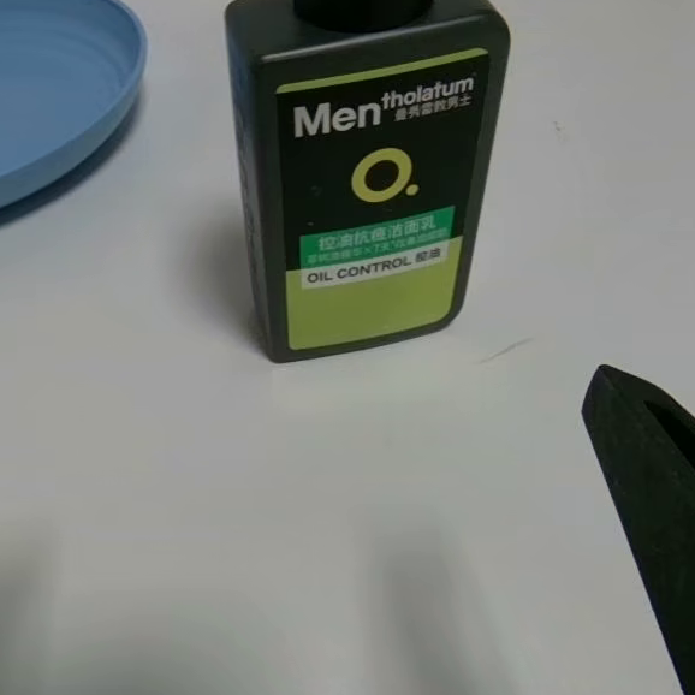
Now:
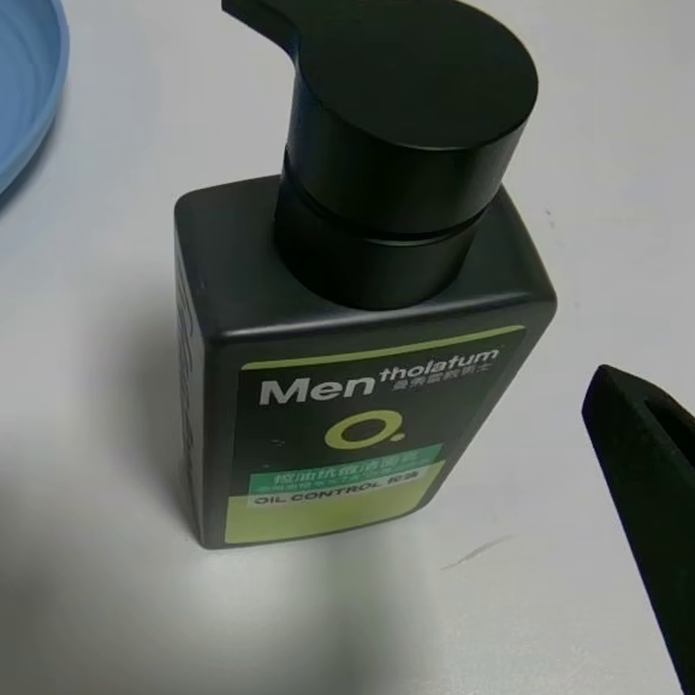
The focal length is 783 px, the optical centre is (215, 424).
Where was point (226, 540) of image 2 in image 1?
[291, 345]
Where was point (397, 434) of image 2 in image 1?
[411, 185]
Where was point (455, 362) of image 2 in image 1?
[439, 90]
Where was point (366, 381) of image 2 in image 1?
[373, 108]
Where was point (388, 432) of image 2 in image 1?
[403, 181]
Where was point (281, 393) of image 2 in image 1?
[310, 122]
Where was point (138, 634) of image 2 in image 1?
[222, 423]
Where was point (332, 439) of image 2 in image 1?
[358, 186]
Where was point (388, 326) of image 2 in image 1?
[380, 44]
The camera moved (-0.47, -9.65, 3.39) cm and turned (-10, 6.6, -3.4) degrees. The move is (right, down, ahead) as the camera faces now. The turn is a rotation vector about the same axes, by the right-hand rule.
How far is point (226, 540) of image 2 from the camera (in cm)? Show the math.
Same point in image 1: (291, 345)
Lens distortion: small
With the camera's turn undone = (291, 345) rotated by (10, -6.6, 3.4) degrees = (210, 206)
Disparity in y = 206 - 540 = -334 px
Pixels from centre = 206 - 424 = -218 px
Depth = (focal length * move down - pixels from centre * move ahead) / disparity = (783 * (-9.65) - (-218) * 3.39) / (-334) = (-7555.95 - (-739.02)) / (-334) = -6816.93 / (-334) = 20.4 cm
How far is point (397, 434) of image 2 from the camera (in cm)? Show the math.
Same point in image 1: (411, 185)
Lens distortion: small
With the camera's turn undone = (411, 185) rotated by (10, -6.6, 3.4) degrees = (346, 44)
Disparity in y = 44 - 434 = -390 px
Pixels from centre = 44 - 424 = -380 px
Depth = (focal length * move down - pixels from centre * move ahead) / disparity = (783 * (-9.65) - (-380) * 3.39) / (-390) = (-7555.95 - (-1288.2)) / (-390) = -6267.75 / (-390) = 16.1 cm
